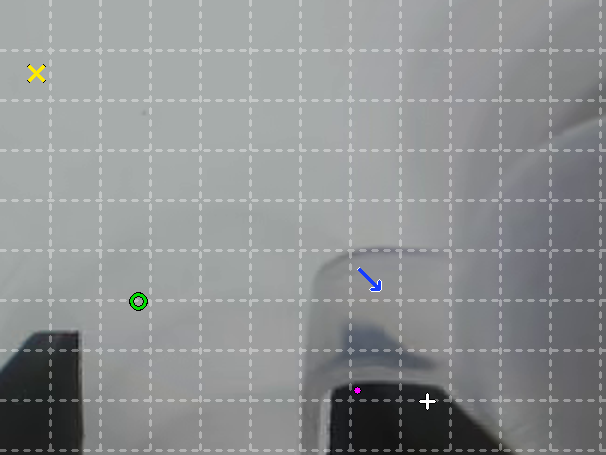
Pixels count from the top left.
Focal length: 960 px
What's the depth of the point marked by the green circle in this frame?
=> 21.5 cm
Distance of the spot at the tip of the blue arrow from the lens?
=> 21.5 cm
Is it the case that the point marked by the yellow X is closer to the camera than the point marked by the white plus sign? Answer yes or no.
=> No
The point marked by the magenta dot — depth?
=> 10.9 cm
